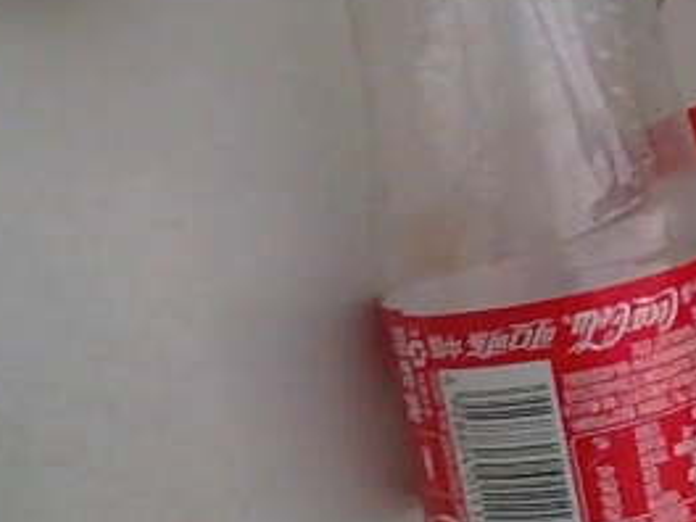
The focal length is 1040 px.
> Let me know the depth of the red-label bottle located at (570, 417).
Its depth is about 15.6 cm.
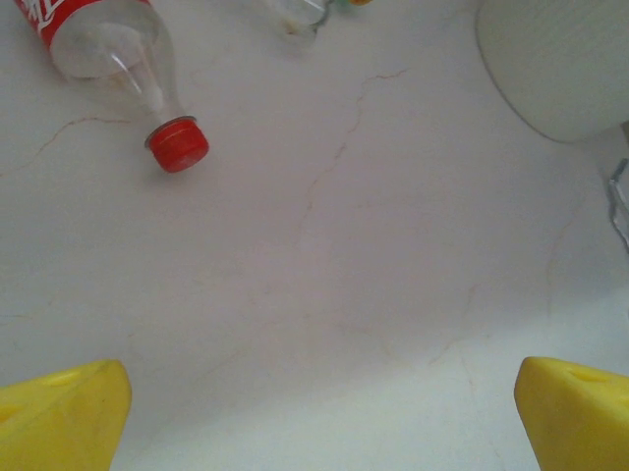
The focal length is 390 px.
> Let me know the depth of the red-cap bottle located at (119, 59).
Its depth is about 19.9 cm.
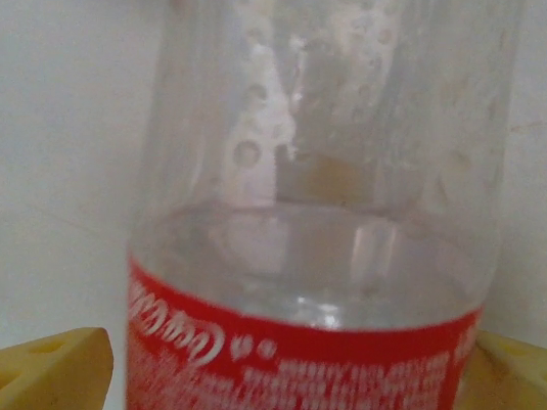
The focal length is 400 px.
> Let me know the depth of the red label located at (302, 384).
Its depth is about 5.3 cm.
